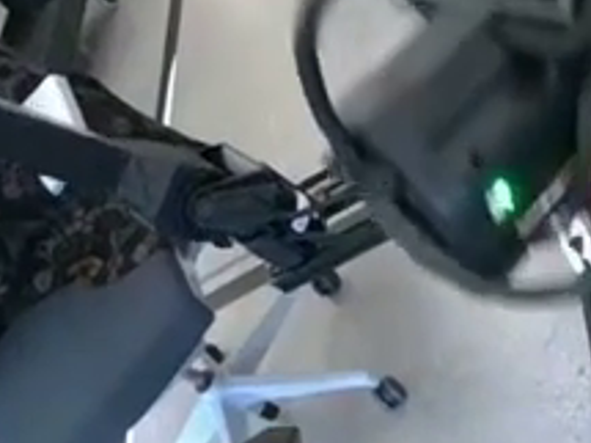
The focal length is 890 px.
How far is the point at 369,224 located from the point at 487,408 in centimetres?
98.0

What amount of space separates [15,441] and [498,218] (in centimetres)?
148.9

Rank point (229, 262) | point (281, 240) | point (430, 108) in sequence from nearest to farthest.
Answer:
point (430, 108), point (281, 240), point (229, 262)

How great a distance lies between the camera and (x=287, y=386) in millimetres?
1808

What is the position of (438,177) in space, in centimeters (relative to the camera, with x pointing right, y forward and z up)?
(4.0, 24.7, 1.2)

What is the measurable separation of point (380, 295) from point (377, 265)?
0.270ft

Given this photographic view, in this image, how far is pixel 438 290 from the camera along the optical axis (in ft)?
5.988

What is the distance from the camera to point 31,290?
1774mm

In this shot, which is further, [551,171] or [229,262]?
[229,262]

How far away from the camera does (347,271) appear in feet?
6.721

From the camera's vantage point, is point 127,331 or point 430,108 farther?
point 127,331

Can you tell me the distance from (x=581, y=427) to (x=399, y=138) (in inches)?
52.11

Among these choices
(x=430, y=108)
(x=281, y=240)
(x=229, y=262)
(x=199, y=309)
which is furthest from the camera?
(x=229, y=262)

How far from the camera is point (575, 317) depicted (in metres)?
1.555

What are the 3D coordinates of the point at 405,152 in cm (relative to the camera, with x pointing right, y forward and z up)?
(3.1, 24.6, 1.9)

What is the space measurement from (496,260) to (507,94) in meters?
0.047

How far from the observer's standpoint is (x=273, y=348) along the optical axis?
6.891ft

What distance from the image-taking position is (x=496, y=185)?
9.89 inches

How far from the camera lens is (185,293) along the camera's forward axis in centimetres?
149.0

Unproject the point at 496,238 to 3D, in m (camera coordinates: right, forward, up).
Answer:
(0.058, 0.255, -0.005)

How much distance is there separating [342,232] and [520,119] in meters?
0.481

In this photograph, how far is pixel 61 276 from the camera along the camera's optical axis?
1.734 metres

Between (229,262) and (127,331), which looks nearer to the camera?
(127,331)
